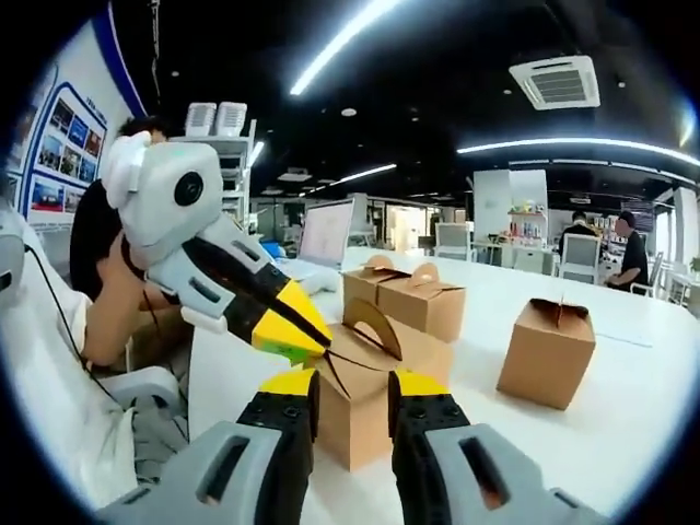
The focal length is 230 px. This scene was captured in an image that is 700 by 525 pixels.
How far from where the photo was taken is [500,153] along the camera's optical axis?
11.890 ft

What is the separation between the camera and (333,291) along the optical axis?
1.901 feet

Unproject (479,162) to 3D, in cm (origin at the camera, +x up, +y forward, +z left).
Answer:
(227.3, 425.2, -281.6)

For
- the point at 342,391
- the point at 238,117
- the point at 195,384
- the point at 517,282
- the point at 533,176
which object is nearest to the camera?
the point at 342,391

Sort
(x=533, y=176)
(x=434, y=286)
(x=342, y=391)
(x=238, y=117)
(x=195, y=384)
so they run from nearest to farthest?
(x=342, y=391), (x=195, y=384), (x=434, y=286), (x=238, y=117), (x=533, y=176)

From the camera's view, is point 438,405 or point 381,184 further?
point 381,184

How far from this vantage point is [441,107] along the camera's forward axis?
249.5 cm

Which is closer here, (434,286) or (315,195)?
(434,286)

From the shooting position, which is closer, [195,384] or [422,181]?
[195,384]

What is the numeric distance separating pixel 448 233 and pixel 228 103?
295.5 centimetres

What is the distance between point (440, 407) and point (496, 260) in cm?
497.1

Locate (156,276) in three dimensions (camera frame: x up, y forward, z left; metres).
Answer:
(-0.008, 0.110, 0.129)

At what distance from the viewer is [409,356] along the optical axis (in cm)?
14.3

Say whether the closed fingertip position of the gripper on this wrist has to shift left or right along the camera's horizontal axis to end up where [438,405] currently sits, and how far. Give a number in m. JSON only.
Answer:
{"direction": "right", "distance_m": 0.019}

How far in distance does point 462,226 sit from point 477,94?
1768mm

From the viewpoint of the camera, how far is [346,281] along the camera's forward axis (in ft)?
1.355

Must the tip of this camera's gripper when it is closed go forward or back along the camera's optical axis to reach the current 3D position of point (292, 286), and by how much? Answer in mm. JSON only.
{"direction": "forward", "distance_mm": 28}

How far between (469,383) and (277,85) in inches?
127.84

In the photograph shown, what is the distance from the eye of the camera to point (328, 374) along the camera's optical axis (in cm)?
12.4

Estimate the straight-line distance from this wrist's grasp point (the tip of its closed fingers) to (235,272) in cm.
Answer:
11.0

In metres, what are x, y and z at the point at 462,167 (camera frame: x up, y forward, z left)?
(2.281, 4.712, -2.572)

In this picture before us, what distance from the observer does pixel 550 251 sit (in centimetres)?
216.5

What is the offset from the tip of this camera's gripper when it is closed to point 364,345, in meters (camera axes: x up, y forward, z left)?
(-0.003, 0.030, 0.003)

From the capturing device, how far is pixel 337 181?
211.57 inches

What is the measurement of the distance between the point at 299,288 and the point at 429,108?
3.461 m

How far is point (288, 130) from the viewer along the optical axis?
3426 millimetres

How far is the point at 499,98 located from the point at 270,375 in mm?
3379
